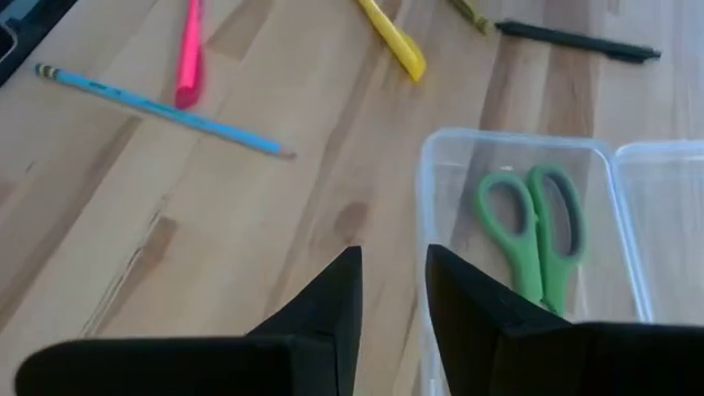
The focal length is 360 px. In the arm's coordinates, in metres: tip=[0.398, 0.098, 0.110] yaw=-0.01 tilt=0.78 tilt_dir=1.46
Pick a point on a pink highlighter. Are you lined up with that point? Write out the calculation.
Pink highlighter: pixel (189, 87)
Going straight down, the gripper lands at: (358, 309)
Offset right in the image ~ -0.117 m
Offset up in the image ~ 0.141 m
Image right, in the arm's axes = (cos(yaw), sin(yaw)) = (cos(-0.01), sin(-0.01)) = (1.000, -0.010)
Image up, in the arm's axes = (-sin(yaw), cos(yaw)) = (0.010, 1.000)
Move = offset right * image right + offset up * image up = -0.117 * (1.000, -0.010) + 0.141 * (0.010, 1.000) = (-0.116, 0.142) m
New position = tip + move = (0.398, 0.098) + (-0.116, 0.142) = (0.282, 0.240) m
Distance to move = sqrt((-0.116)**2 + 0.142**2) = 0.183 m
Lined up (within 0.02 m)? 0.183 >= 0.02, so no
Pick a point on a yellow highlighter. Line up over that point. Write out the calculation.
Yellow highlighter: pixel (407, 51)
Going straight down, the gripper lands at: (358, 309)
Offset right in the image ~ 0.035 m
Offset up in the image ~ 0.187 m
Image right, in the arm's axes = (cos(yaw), sin(yaw)) = (cos(-0.01), sin(-0.01)) = (1.000, -0.010)
Image up, in the arm's axes = (-sin(yaw), cos(yaw)) = (0.010, 1.000)
Move = offset right * image right + offset up * image up = 0.035 * (1.000, -0.010) + 0.187 * (0.010, 1.000) = (0.037, 0.187) m
New position = tip + move = (0.398, 0.098) + (0.037, 0.187) = (0.435, 0.285) m
Distance to move = sqrt(0.037**2 + 0.187**2) = 0.191 m
Lined up already (within 0.02 m)? 0.191 >= 0.02, so no
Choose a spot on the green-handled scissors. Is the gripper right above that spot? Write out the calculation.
Green-handled scissors: pixel (541, 264)
Going straight down, the gripper lands at: (358, 309)
Offset right in the image ~ 0.118 m
Offset up in the image ~ 0.027 m
Image right, in the arm's axes = (cos(yaw), sin(yaw)) = (cos(-0.01), sin(-0.01)) = (1.000, -0.010)
Image up, in the arm's axes = (-sin(yaw), cos(yaw)) = (0.010, 1.000)
Move = offset right * image right + offset up * image up = 0.118 * (1.000, -0.010) + 0.027 * (0.010, 1.000) = (0.118, 0.026) m
New position = tip + move = (0.398, 0.098) + (0.118, 0.026) = (0.516, 0.124) m
Distance to move = sqrt(0.118**2 + 0.026**2) = 0.121 m
Lined up (within 0.02 m)? 0.121 >= 0.02, so no
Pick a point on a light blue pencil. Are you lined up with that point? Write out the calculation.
Light blue pencil: pixel (69, 78)
Going straight down, the gripper lands at: (358, 309)
Offset right in the image ~ -0.199 m
Offset up in the image ~ 0.146 m
Image right, in the arm's axes = (cos(yaw), sin(yaw)) = (cos(-0.01), sin(-0.01)) = (1.000, -0.010)
Image up, in the arm's axes = (-sin(yaw), cos(yaw)) = (0.010, 1.000)
Move = offset right * image right + offset up * image up = -0.199 * (1.000, -0.010) + 0.146 * (0.010, 1.000) = (-0.198, 0.148) m
New position = tip + move = (0.398, 0.098) + (-0.198, 0.148) = (0.200, 0.246) m
Distance to move = sqrt((-0.198)**2 + 0.148**2) = 0.247 m
Lined up (within 0.02 m)? 0.247 >= 0.02, so no
